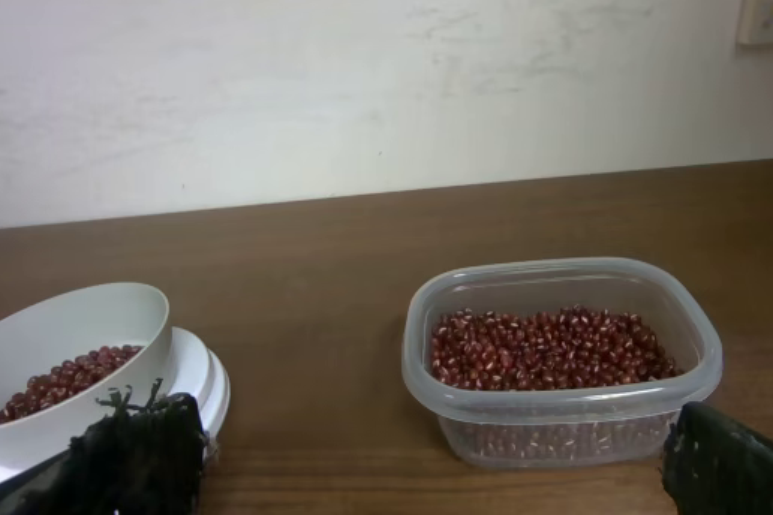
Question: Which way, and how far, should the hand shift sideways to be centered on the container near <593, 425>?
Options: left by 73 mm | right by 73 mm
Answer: right by 73 mm

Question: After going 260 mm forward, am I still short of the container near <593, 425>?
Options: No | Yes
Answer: No

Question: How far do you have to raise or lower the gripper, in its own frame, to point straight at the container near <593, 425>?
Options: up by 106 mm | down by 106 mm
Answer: down by 106 mm

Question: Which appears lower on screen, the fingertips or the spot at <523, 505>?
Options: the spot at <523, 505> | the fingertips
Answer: the spot at <523, 505>

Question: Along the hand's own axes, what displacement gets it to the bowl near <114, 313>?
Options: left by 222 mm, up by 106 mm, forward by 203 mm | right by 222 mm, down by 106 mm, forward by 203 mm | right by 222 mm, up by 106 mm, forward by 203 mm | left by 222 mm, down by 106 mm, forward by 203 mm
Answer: left by 222 mm, down by 106 mm, forward by 203 mm

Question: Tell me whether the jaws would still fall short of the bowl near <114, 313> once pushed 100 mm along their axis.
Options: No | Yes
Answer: Yes

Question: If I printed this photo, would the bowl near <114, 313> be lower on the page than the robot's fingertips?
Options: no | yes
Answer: no

